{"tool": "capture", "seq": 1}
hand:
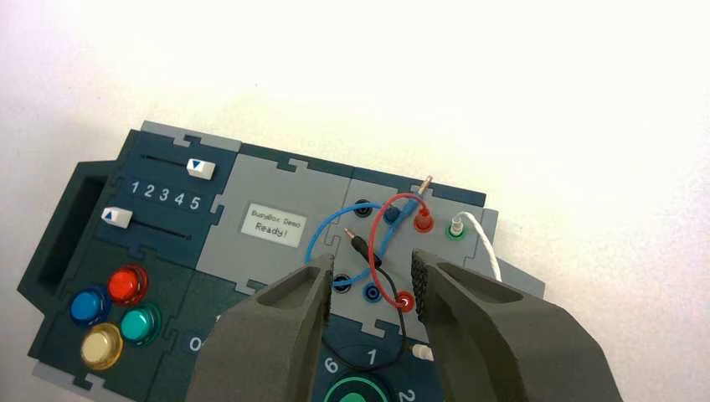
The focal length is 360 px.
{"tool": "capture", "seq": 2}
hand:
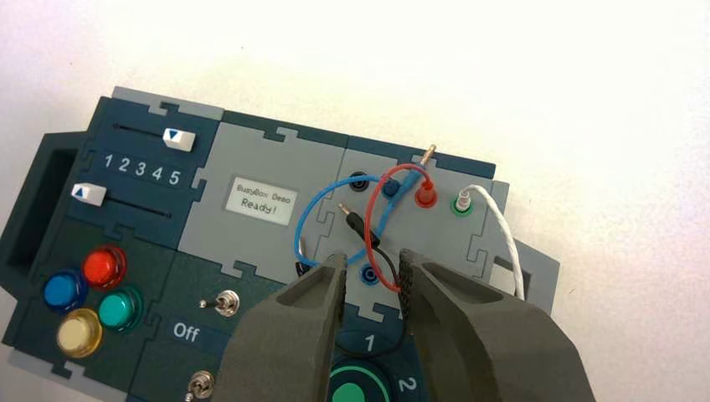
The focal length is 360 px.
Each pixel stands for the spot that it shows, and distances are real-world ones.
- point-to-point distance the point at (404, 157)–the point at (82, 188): 23.1 centimeters.
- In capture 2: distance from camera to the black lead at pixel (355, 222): 22.6 centimeters.
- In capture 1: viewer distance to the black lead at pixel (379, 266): 24.7 centimeters.
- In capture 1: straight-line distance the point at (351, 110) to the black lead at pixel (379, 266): 19.9 centimeters.
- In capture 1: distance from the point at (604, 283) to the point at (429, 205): 18.3 centimeters.
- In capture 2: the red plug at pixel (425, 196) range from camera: 22.6 centimeters.
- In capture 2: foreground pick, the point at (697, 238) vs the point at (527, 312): The point at (527, 312).
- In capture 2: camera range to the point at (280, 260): 24.0 centimeters.
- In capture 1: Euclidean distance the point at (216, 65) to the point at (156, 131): 15.5 centimeters.
